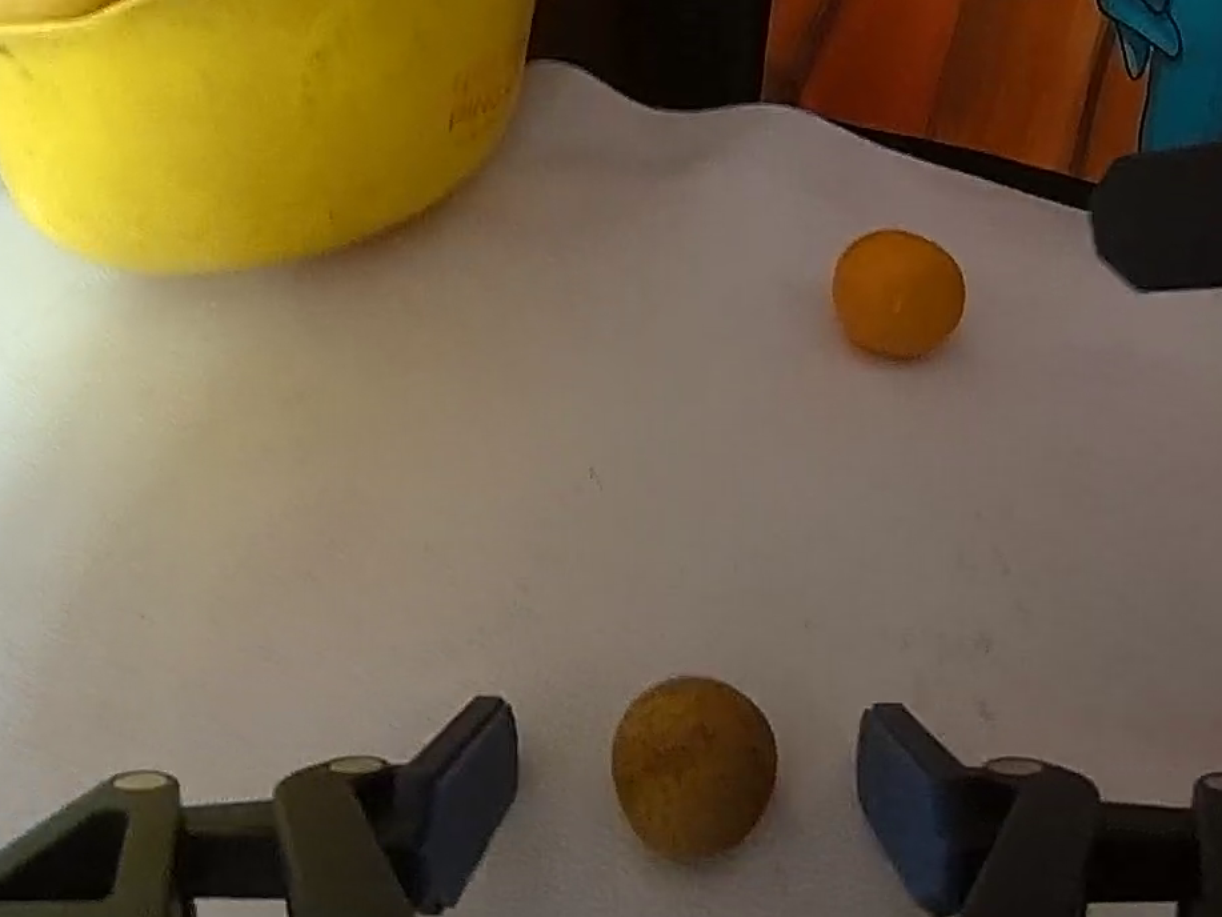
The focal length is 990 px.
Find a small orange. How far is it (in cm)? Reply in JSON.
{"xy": [896, 284], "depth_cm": 24.1}
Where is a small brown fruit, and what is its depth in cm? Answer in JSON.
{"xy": [689, 741], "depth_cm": 14.6}
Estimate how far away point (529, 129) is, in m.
0.328
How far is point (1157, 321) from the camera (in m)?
0.287
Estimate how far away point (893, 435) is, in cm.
23.3
